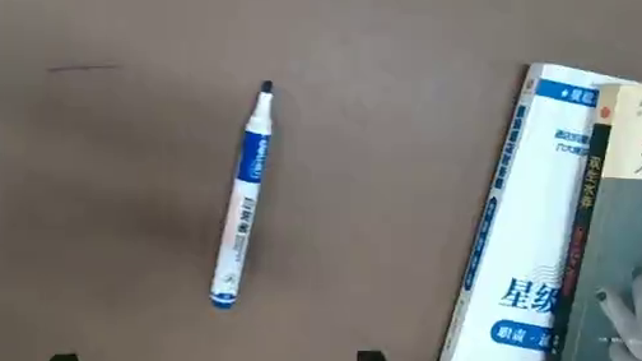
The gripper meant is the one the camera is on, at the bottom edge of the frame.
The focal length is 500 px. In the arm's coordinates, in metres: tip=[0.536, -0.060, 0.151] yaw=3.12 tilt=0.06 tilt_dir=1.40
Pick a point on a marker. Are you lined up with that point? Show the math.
Marker: pixel (243, 195)
Going straight down, the gripper lands at: (238, 238)
Error right in the picture ≈ 0.003 m
Error up in the picture ≈ 0.025 m
Picture right, in the arm's axes = (cos(yaw), sin(yaw)) = (cos(3.12), sin(3.12)) = (-1.000, 0.022)
Picture up, in the arm's axes = (-sin(yaw), cos(yaw)) = (-0.022, -1.000)
Move = error right · picture right + error up · picture up = 0.003 · (-1.000, 0.022) + 0.025 · (-0.022, -1.000) = (-0.004, -0.025) m
New position = tip + move = (0.536, -0.060) + (-0.004, -0.025) = (0.532, -0.085) m
Distance to move = √((-0.004)² + (-0.025)²) = 0.025 m
Lined up (within 0.02 m)? 0.025 ≥ 0.02, so no
